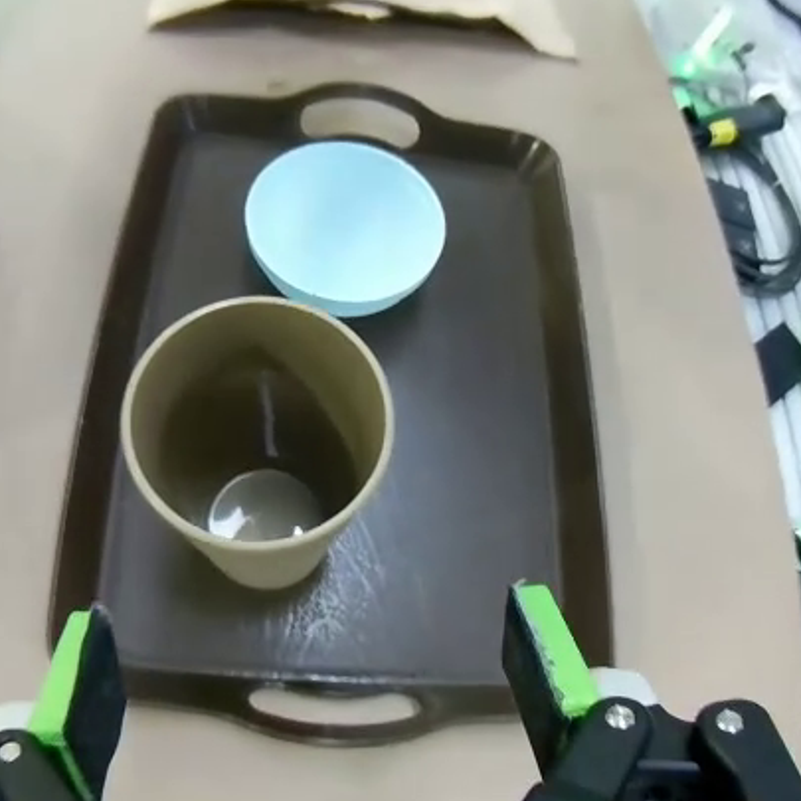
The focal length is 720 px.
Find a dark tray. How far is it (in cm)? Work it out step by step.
Pixel: (487, 503)
Edge pixels: (82, 414), (590, 414)
Apparent span = 590 - 82 = 508 px
Real span ≈ 28.4 cm
Depth = focal length × real span / apparent span = 720 × 28.4 / 508 = 40.3 cm
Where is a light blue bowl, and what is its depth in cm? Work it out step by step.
Pixel: (347, 224)
Edge pixels: (252, 190), (433, 263)
Apparent span = √((433 - 252)² + (263 - 190)²) = 195 px
Real span ≈ 11.2 cm
Depth = focal length × real span / apparent span = 720 × 11.2 / 195 = 41.4 cm
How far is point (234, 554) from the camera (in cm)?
22.4
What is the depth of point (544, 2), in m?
0.61
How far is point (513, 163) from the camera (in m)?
0.50
